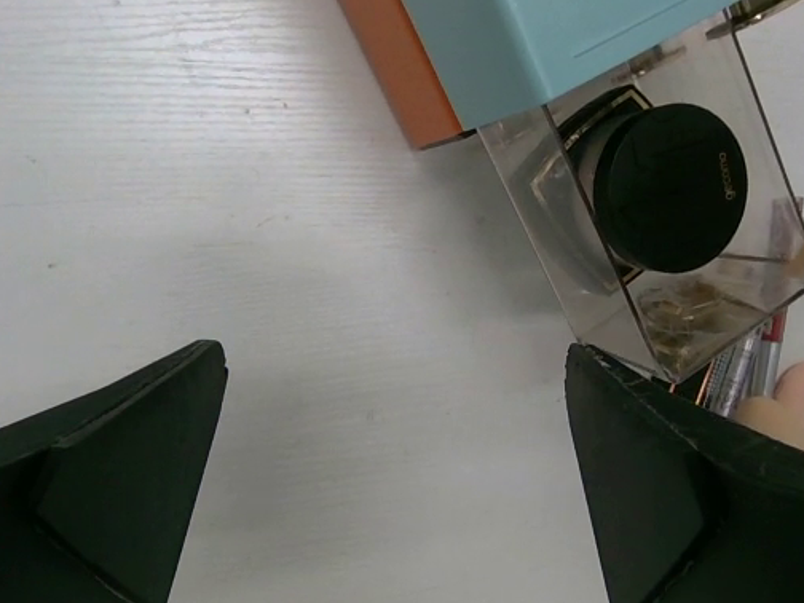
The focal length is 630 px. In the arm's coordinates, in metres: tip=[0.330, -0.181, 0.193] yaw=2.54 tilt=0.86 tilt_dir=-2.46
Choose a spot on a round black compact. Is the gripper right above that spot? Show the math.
Round black compact: at (669, 189)
Going straight down, the gripper lands at: (296, 293)
Error right in the picture ≈ 0.119 m
Error up in the picture ≈ 0.046 m
Picture right, in the arm's axes = (cos(yaw), sin(yaw)) = (cos(2.54), sin(2.54)) = (-0.824, 0.566)
Picture up, in the arm's axes = (-sin(yaw), cos(yaw)) = (-0.566, -0.824)
Move = error right × picture right + error up × picture up = 0.119 × (-0.824, 0.566) + 0.046 × (-0.566, -0.824) = (-0.124, 0.029) m
New position = tip + move = (0.330, -0.181) + (-0.124, 0.029) = (0.206, -0.152) m
Distance to move = √((-0.124)² + 0.029²) = 0.127 m
Lined up (within 0.02 m)? 0.127 ≥ 0.02, so no
